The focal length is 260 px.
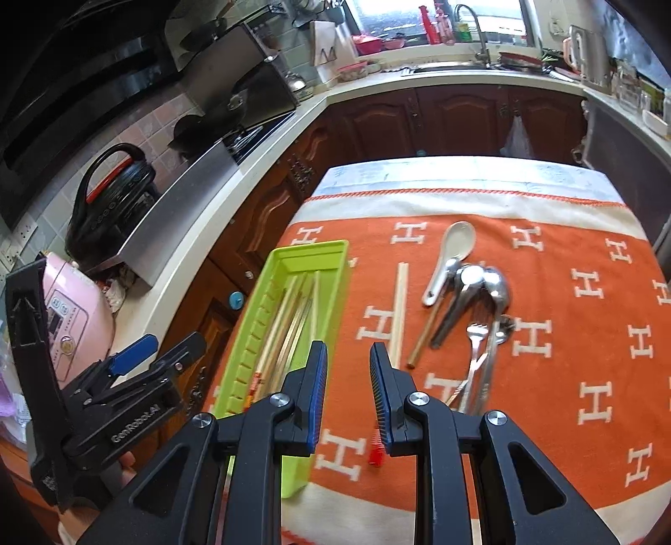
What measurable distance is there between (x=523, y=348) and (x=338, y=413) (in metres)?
0.21

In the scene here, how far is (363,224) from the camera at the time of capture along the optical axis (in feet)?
1.33

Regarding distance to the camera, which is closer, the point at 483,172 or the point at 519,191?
the point at 519,191

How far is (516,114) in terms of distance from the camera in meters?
0.66

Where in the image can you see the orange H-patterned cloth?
[587, 356]

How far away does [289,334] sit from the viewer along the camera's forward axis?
1.055ft

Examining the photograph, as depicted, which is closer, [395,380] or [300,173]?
[395,380]

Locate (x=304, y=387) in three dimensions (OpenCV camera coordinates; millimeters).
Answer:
(-15, 35, 86)

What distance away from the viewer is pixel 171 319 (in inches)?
13.36

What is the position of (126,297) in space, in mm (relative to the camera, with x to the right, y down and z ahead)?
(-455, 18, 388)

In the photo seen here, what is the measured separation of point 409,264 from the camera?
331 millimetres

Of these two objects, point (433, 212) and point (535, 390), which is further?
point (433, 212)

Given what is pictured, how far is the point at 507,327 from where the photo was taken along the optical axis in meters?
0.23

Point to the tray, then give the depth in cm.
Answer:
(310, 247), 34.8 cm

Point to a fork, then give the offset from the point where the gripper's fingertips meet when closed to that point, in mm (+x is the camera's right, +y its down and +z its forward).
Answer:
(476, 348), offset (131, 25, 106)

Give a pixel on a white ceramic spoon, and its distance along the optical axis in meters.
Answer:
(453, 252), 0.307 meters

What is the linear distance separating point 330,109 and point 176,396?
1.09 m

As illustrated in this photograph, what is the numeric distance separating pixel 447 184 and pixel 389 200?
0.11 m

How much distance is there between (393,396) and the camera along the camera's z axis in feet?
0.26

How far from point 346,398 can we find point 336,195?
37.3 cm

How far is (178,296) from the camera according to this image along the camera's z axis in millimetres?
355

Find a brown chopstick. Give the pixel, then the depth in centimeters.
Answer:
(426, 336), 26.4 centimeters

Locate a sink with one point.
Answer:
(445,67)
